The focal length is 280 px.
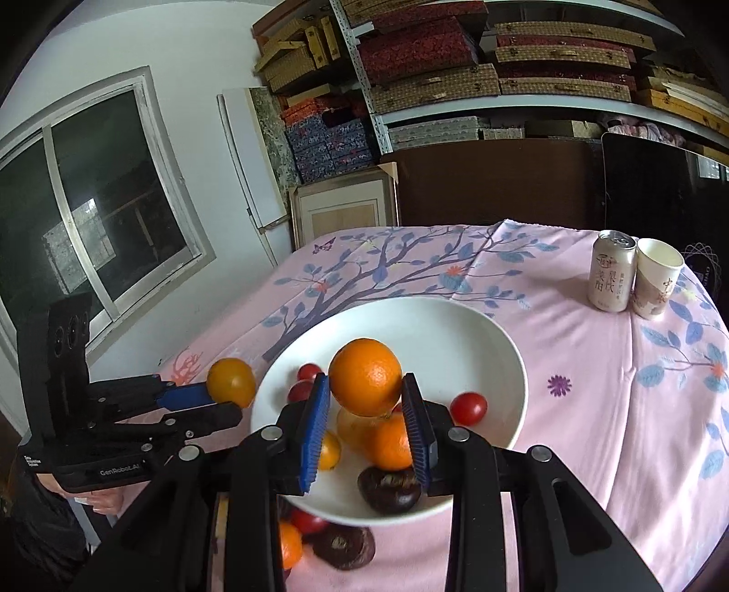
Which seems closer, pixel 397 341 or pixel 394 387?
pixel 394 387

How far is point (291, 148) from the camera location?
1412mm

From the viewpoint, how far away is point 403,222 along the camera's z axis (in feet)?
3.976

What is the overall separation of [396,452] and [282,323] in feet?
1.038

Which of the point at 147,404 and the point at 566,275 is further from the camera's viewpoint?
the point at 566,275

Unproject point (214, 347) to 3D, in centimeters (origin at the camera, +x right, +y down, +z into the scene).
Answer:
(-25.7, 6.3, 42.5)

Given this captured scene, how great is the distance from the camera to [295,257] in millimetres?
657

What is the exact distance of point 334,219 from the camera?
1.336m

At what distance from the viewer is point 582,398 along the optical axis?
19.1 cm

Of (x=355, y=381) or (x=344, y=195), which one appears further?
(x=344, y=195)

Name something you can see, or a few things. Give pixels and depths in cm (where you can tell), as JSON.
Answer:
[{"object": "pink tree-patterned tablecloth", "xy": [592, 387], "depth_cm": 19.4}, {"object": "white paper cup", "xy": [656, 278]}, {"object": "small yellow tomato", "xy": [329, 451], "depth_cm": 19.6}, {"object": "dark purple-brown mangosteen", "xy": [388, 490], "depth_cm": 15.8}, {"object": "pale drink can", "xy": [611, 271]}, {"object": "bright orange mandarin", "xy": [366, 377], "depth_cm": 11.6}]

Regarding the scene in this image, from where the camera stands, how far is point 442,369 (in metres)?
0.270

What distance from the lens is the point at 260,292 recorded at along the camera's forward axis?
54.4 cm

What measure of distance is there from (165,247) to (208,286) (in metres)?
0.322

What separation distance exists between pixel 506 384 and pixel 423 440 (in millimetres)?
169

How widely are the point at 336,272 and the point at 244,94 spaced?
1363 mm

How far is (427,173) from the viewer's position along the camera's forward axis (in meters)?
1.052

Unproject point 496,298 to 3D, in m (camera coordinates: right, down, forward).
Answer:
(0.172, -0.017, 0.343)
